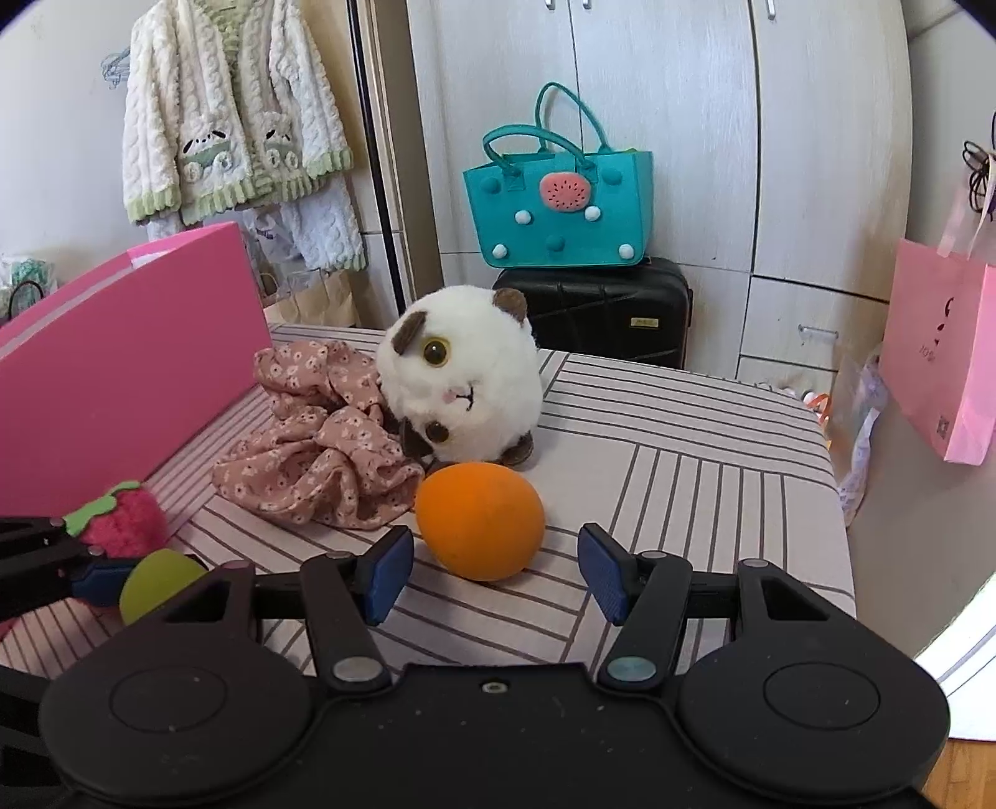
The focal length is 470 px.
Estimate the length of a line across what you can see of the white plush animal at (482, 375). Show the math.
True size ≈ 6.6 cm
Edges: (379, 388), (539, 369)
Size in pixels = √((539 - 379)² + (388 - 369)²) = 161 px
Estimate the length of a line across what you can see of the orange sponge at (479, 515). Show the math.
True size ≈ 4.1 cm
Edges: (466, 463), (497, 580)
Size in pixels = √((497 - 466)² + (580 - 463)²) = 121 px
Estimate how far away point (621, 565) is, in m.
0.10
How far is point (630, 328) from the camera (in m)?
0.76
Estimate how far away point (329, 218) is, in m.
1.12
